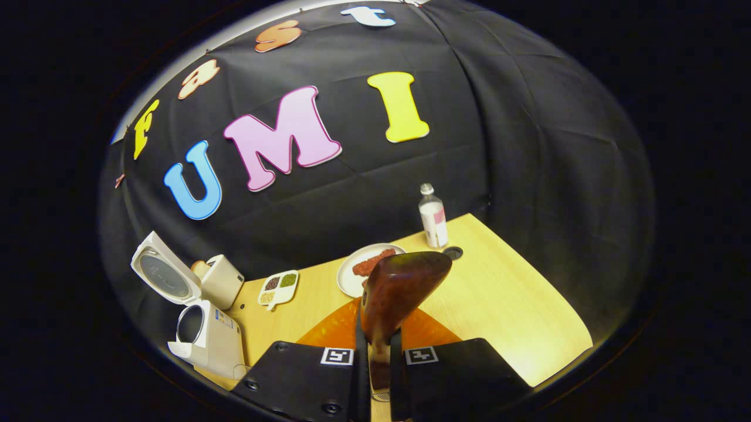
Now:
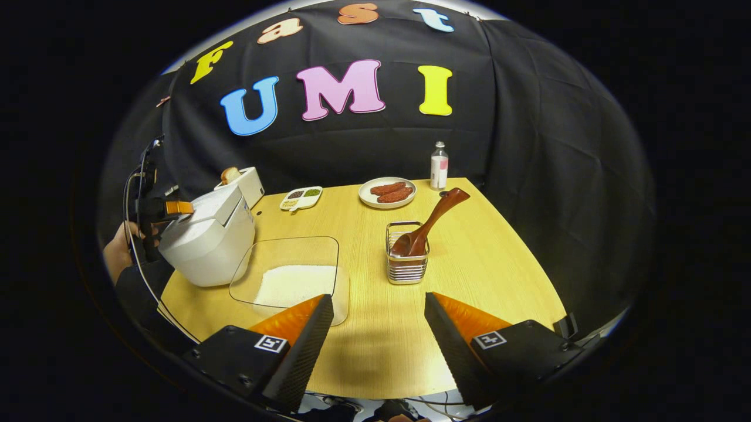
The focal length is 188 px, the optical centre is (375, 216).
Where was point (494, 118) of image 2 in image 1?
[480, 121]
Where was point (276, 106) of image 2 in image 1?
[217, 179]
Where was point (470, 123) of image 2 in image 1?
[455, 136]
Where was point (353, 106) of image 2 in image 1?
[301, 159]
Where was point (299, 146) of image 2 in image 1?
[259, 222]
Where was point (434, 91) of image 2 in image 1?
[398, 107]
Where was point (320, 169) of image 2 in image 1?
[294, 243]
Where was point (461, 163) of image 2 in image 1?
[459, 189]
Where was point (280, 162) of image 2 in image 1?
[248, 243]
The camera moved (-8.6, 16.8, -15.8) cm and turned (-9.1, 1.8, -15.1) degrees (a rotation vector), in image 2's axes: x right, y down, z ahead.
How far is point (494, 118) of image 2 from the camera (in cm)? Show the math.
Match in image 1: (480, 121)
Lens distortion: too large to triangulate
Depth: about 67.9 cm
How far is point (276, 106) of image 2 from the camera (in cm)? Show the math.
Match in image 1: (217, 179)
Lens distortion: too large to triangulate
Depth: about 58.1 cm
